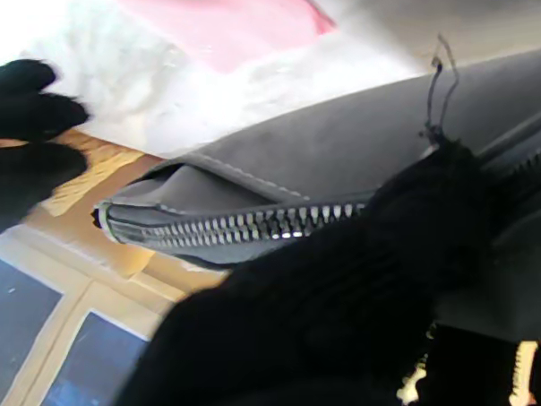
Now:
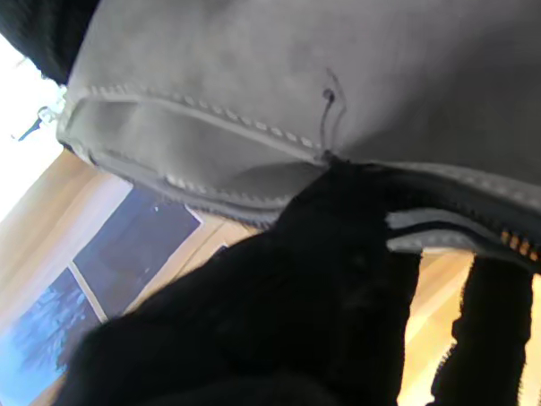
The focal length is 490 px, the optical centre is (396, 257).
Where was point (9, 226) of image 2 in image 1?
out of view
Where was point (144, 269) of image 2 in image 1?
[12, 355]
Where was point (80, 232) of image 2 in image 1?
out of view
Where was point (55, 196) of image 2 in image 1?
out of view
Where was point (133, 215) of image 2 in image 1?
out of view
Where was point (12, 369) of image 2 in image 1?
out of view
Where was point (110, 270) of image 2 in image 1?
out of view
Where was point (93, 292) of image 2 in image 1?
out of view
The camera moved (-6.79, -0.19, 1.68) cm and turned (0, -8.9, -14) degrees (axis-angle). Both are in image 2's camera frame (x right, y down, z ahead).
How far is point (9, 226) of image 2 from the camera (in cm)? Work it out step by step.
Same point in image 1: out of view, so can't triangulate
Estimated depth ≈ 100.1 cm
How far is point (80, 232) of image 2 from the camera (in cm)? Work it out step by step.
Same point in image 1: out of view, so can't triangulate
Estimated depth ≈ 90.5 cm
